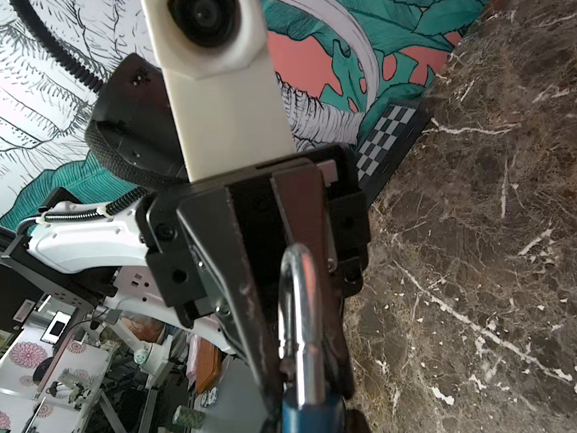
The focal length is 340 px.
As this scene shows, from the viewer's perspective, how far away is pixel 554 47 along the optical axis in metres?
0.449

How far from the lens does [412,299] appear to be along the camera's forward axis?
45.5 cm

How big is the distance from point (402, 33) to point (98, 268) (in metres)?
0.675

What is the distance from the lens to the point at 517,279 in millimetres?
341

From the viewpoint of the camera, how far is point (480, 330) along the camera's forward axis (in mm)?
350

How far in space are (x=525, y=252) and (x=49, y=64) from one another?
795 millimetres

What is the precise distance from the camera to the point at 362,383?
46.0cm

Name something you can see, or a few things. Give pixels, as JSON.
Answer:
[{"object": "silver shackle", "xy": [301, 313]}]

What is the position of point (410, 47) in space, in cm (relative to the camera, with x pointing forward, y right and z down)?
(70.4, 25.9, -32.8)

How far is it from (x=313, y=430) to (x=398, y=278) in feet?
1.509

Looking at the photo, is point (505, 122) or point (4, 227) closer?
point (505, 122)

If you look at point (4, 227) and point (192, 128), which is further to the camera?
point (4, 227)

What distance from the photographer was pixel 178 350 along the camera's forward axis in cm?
131.4

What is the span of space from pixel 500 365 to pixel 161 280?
0.334 meters

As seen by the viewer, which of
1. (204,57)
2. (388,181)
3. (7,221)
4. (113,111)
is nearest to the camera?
(204,57)

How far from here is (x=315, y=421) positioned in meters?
0.072

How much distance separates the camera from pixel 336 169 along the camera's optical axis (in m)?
0.159

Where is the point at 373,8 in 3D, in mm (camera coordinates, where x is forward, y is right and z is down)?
(667, 168, -379)
